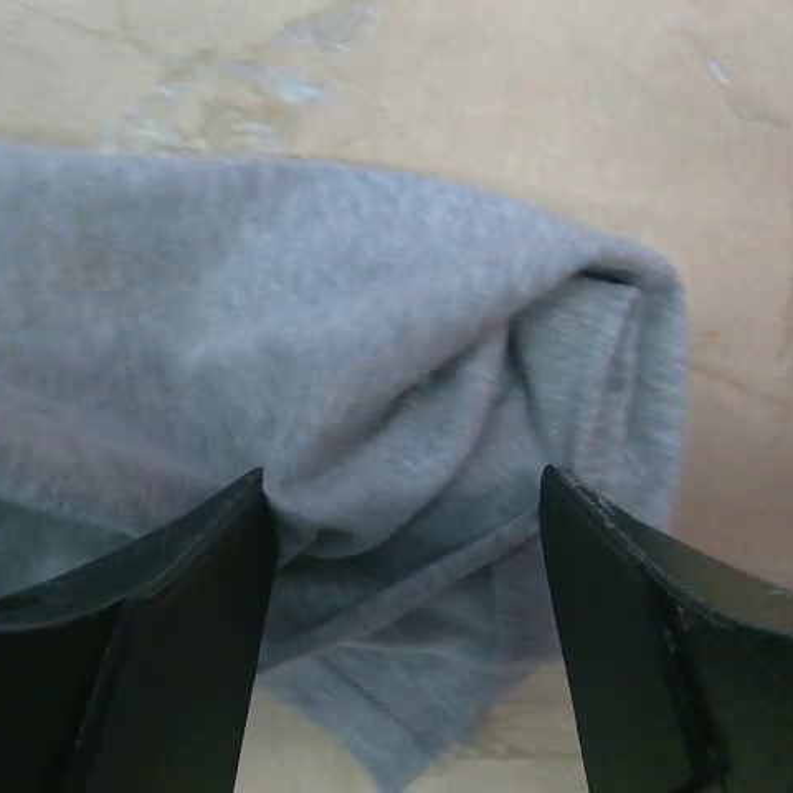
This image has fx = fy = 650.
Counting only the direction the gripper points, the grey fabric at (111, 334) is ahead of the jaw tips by 1.2 in.
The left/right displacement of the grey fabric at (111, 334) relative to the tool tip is 2.9 in left.
